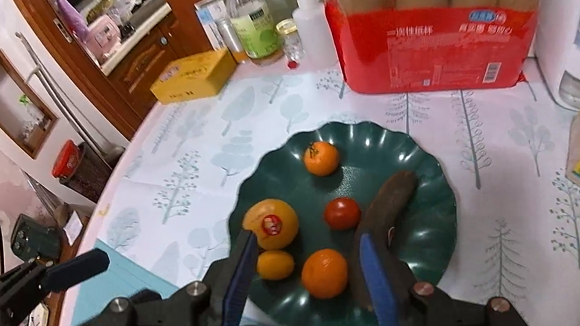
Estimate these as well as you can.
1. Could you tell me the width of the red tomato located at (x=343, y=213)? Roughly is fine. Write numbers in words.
Four centimetres.
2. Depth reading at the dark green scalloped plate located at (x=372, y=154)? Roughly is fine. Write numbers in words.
Thirty-one centimetres.
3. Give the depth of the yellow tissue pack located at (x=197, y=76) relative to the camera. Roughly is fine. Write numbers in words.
Forty-seven centimetres.
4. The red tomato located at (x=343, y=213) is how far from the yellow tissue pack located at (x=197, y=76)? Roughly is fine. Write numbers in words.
Thirty-nine centimetres.
